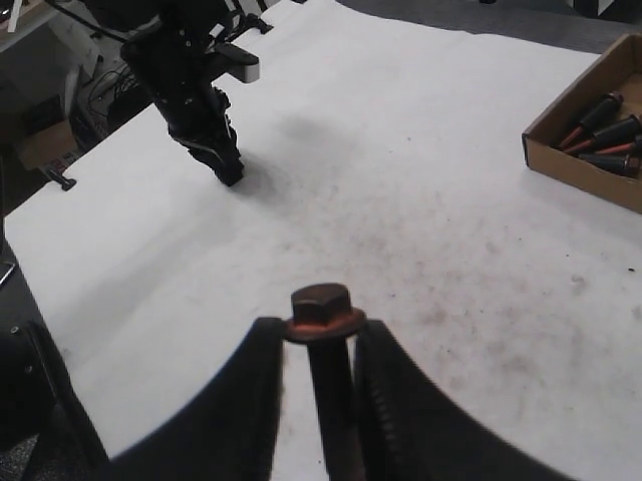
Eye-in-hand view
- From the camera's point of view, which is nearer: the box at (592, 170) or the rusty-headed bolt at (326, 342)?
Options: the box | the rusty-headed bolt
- the rusty-headed bolt
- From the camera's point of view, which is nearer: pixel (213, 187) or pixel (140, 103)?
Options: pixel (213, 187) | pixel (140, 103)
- pixel (213, 187)
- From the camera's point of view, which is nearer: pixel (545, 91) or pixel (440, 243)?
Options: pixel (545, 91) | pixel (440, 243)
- pixel (440, 243)
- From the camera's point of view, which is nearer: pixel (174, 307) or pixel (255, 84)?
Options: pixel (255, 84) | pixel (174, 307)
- pixel (174, 307)
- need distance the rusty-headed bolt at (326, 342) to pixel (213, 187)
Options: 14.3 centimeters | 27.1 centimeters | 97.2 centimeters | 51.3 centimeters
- 51.3 centimeters
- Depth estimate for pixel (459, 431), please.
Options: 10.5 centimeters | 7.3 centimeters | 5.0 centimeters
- 7.3 centimeters
